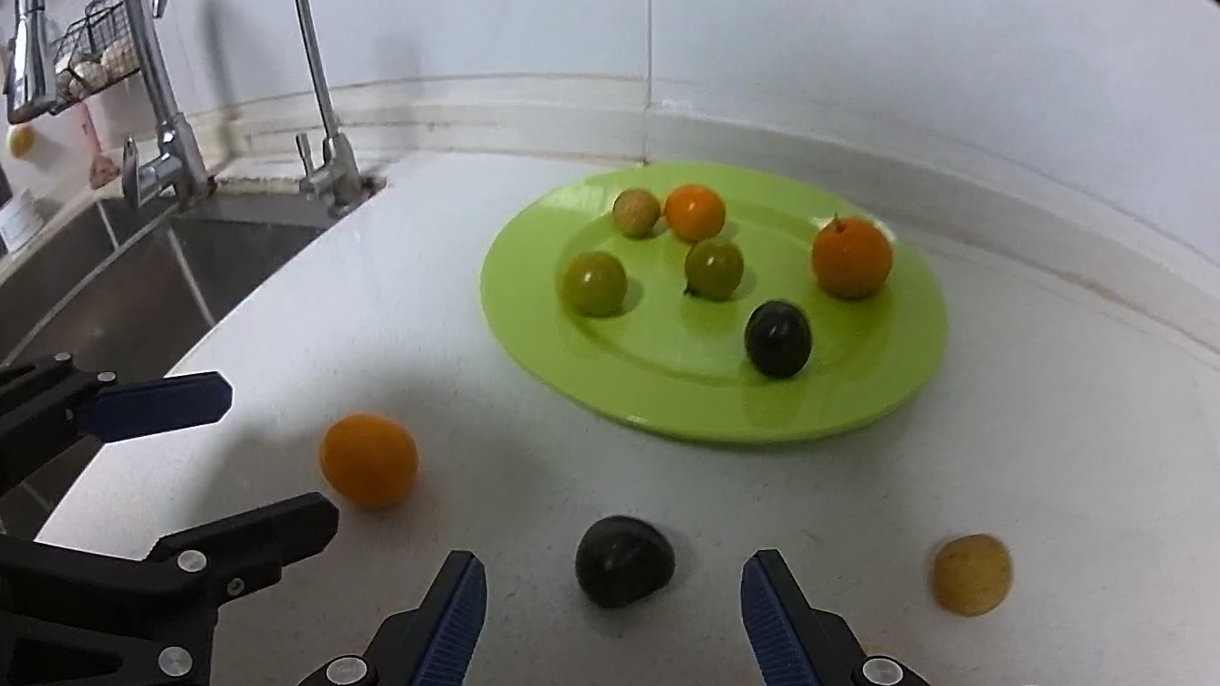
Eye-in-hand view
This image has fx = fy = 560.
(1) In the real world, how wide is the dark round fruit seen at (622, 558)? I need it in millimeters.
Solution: The dark round fruit seen at (622, 558): about 27 mm.
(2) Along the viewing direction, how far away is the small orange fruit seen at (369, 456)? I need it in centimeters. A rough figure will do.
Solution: 17 cm, roughly.
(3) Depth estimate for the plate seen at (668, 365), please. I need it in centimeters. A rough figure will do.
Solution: Its depth is about 22 cm.
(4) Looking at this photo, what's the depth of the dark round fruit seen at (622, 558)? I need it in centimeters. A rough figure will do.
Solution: 15 cm or so.
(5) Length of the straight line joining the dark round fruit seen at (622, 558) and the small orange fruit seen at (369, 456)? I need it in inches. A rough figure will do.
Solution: Somewhere around 3 in.
